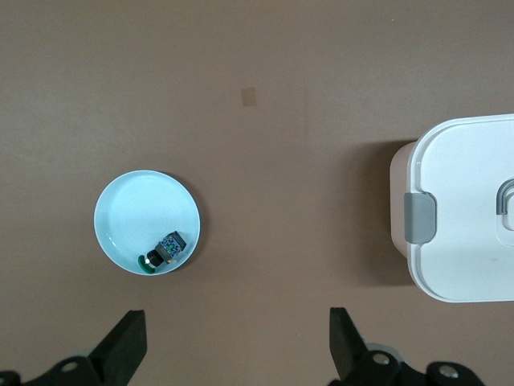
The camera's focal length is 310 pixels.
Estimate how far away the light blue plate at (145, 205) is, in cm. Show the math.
True size ≈ 18.4 cm
Edges: (94, 223), (199, 223)
Apparent size = 199 − 94 = 105 px
Distance from the camera = focal length × true size / apparent size = 310 × 18.4 / 105 = 54.3 cm
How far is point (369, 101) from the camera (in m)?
0.520
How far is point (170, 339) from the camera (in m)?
0.581
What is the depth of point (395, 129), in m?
0.524
